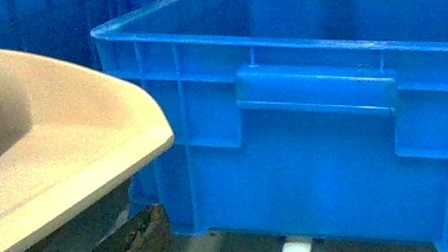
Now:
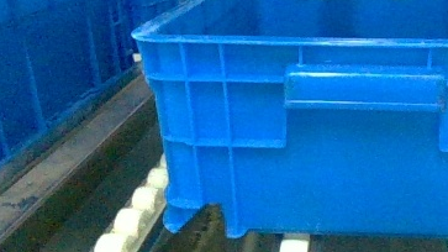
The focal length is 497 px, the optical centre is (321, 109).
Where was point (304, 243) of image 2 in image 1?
[306, 246]
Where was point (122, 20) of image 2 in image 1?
hidden
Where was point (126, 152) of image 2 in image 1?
hidden
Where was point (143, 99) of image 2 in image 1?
hidden
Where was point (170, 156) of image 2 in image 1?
moved
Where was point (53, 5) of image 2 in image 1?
[53, 6]
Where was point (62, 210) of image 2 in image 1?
hidden
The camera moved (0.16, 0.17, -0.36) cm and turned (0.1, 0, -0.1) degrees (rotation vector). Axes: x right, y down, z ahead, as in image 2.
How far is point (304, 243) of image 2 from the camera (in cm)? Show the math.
Match in image 1: (306, 246)
Lens distortion: small
Without the rotation = (306, 246) rotated by (-0.1, 0, 0.1) degrees = (306, 247)
Shift in y = 247 − 243 = 4 px, too small to triangulate
Depth ≈ 40.0 cm
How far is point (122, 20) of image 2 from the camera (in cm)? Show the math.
Match in image 1: hidden, so can't triangulate
Depth ≈ 74.9 cm
